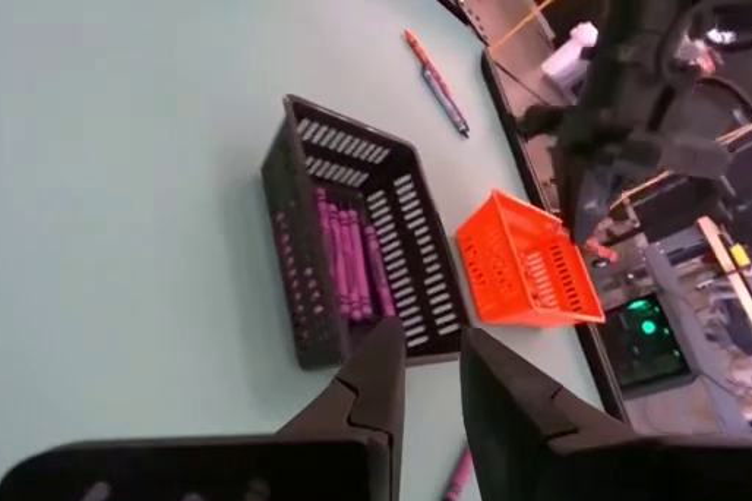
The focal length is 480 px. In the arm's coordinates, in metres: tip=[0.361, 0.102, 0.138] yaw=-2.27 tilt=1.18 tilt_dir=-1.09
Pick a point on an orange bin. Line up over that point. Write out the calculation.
Orange bin: at (493, 235)
Spot straight below the gripper: (189, 467)
Offset right in the image ≈ 0.187 m
Offset up in the image ≈ 0.212 m
Image right, in the arm's axes = (cos(yaw), sin(yaw)) = (cos(-2.27), sin(-2.27)) = (-0.644, -0.765)
Image up, in the arm's axes = (-sin(yaw), cos(yaw)) = (0.765, -0.644)
Move = offset right × image right + offset up × image up = 0.187 × (-0.644, -0.765) + 0.212 × (0.765, -0.644) = (0.042, -0.280) m
Goal = tip + move = (0.361, 0.102) + (0.042, -0.280) = (0.403, -0.178) m
Distance to move = √(0.042² + (-0.280)²) = 0.283 m
Lined up before moving (within 0.02 m)? 0.283 ≥ 0.02, so no
